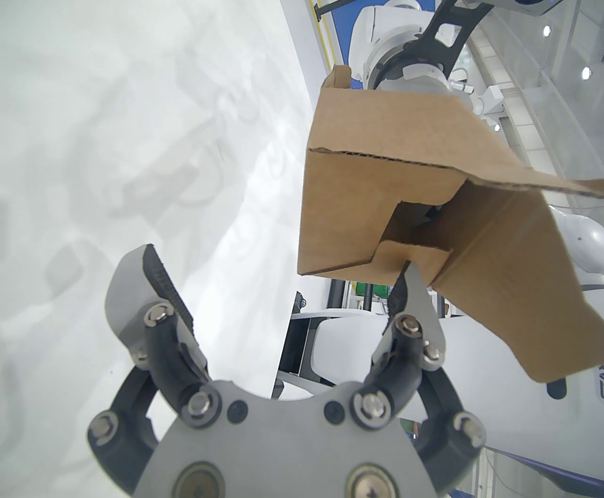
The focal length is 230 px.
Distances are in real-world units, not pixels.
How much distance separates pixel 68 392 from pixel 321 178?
20.5 centimetres

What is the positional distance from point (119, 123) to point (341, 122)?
0.174 m

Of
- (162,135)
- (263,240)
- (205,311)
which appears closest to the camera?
(162,135)

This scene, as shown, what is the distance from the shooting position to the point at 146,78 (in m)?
0.181

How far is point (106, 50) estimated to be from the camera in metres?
0.151

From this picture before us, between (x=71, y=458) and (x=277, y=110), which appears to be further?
(x=277, y=110)

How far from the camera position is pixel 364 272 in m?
0.130

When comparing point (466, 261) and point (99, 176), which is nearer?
point (466, 261)

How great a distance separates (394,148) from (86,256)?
194mm

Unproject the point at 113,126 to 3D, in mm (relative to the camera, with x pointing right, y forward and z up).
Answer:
(-132, 161, 95)

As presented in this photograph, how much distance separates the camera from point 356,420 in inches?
2.09

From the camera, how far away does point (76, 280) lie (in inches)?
5.65

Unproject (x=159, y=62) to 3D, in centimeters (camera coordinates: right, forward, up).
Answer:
(-11.6, 19.1, 17.1)

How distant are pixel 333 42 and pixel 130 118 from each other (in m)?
2.942

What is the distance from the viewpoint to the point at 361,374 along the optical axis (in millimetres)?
475

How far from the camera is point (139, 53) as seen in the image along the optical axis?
174 mm

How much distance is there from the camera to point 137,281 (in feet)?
0.288

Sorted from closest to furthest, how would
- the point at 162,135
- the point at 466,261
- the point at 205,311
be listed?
1. the point at 466,261
2. the point at 162,135
3. the point at 205,311

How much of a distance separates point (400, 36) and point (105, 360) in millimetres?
358

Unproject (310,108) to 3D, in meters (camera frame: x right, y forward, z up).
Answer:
(0.049, 0.509, 0.329)

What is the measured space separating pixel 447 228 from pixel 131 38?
0.883 feet

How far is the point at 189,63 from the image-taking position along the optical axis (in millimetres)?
219

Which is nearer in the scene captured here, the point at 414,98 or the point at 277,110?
the point at 414,98
